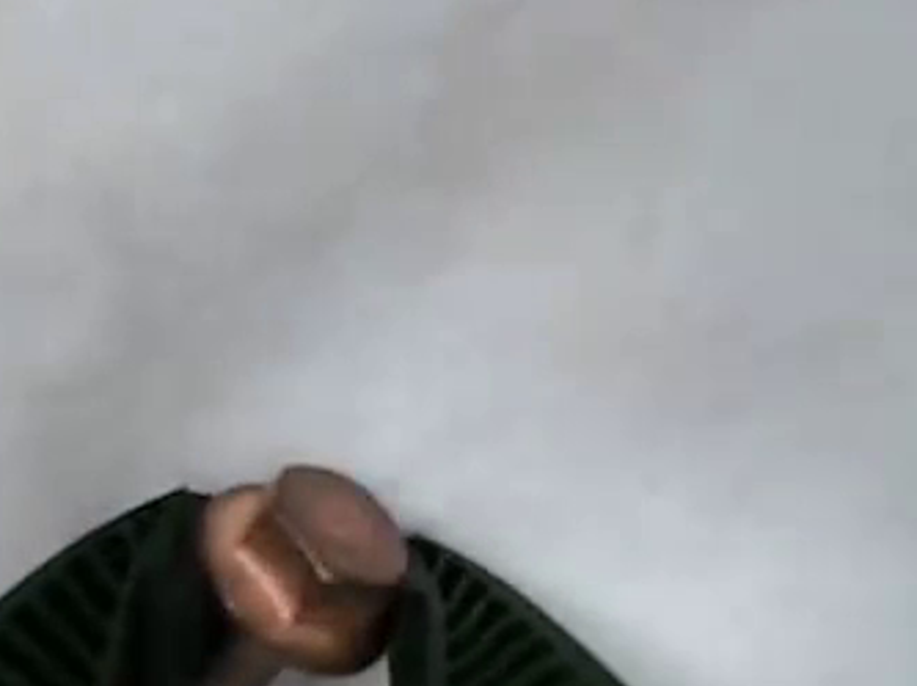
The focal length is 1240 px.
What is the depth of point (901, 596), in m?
0.109
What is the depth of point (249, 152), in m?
0.105
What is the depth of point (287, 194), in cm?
10.6
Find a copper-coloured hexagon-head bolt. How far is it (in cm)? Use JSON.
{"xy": [307, 557], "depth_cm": 11.0}
